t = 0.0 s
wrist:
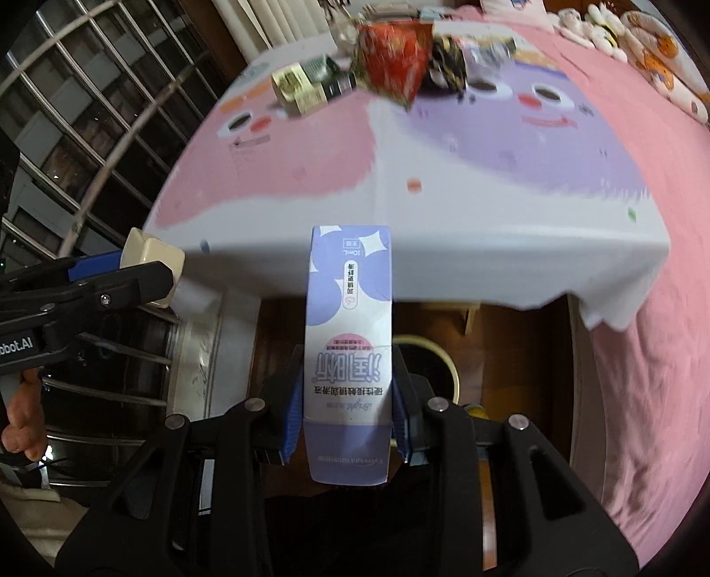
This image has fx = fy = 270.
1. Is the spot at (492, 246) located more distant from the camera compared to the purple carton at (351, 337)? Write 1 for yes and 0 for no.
1
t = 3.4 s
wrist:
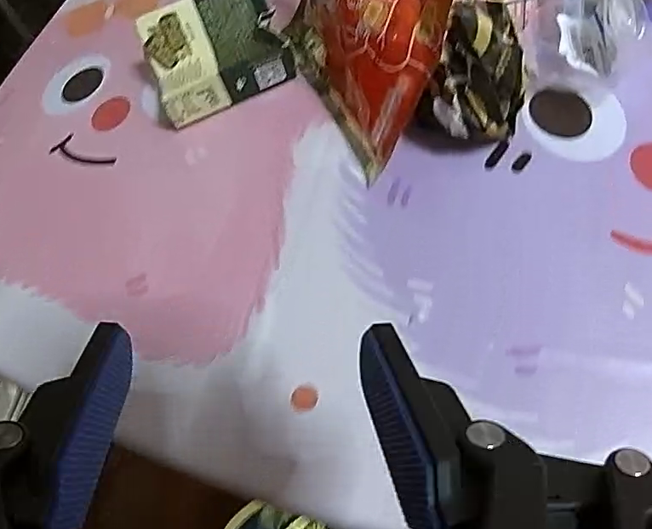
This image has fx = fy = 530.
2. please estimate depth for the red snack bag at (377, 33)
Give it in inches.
9.7 inches
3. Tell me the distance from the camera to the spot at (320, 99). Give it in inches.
12.6 inches
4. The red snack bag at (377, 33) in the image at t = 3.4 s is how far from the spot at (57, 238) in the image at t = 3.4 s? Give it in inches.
9.4 inches
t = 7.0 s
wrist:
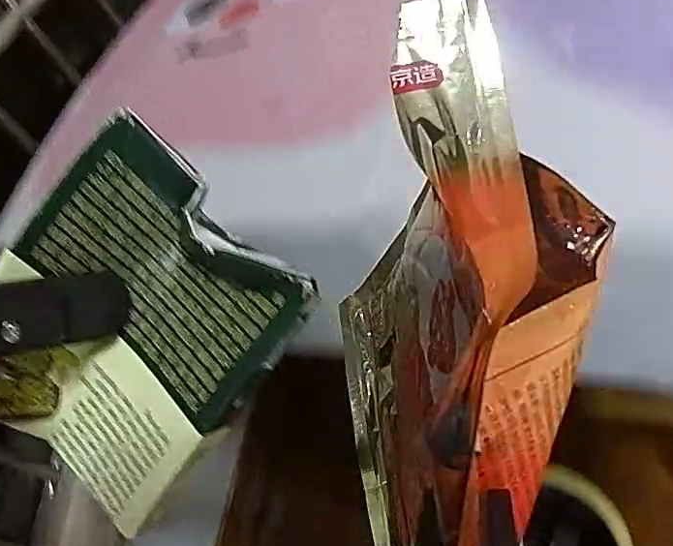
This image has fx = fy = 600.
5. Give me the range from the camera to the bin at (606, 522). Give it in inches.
19.0 inches
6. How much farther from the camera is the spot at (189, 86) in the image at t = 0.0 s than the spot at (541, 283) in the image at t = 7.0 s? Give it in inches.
18.5 inches
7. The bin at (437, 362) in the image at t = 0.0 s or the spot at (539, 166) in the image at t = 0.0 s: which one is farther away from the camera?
the bin at (437, 362) in the image at t = 0.0 s
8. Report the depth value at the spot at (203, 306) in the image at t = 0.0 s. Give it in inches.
16.0 inches
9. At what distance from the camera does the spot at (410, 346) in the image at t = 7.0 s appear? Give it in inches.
5.4 inches
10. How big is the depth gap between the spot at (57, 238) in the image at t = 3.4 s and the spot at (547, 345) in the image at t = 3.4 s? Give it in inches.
3.3 inches
